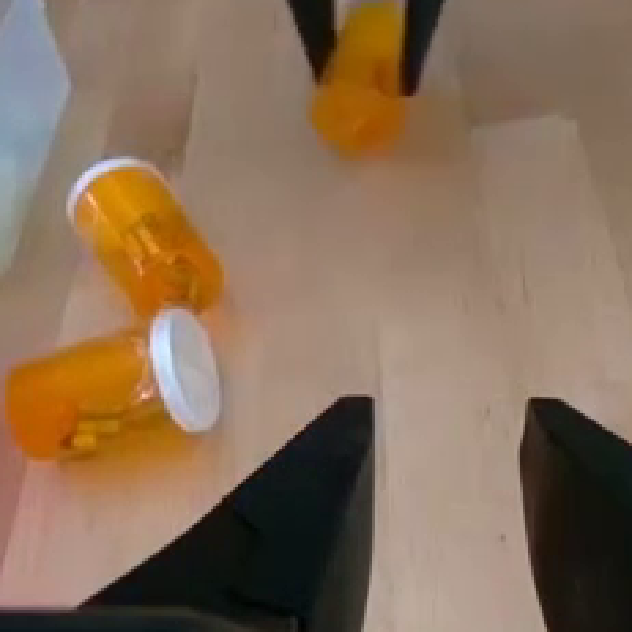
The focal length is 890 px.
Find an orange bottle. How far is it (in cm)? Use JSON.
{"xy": [357, 99], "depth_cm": 39.7}
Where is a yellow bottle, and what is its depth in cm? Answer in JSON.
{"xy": [127, 387], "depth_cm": 31.7}
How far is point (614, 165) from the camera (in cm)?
38.4
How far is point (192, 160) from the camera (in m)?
0.454
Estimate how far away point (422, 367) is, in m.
0.336
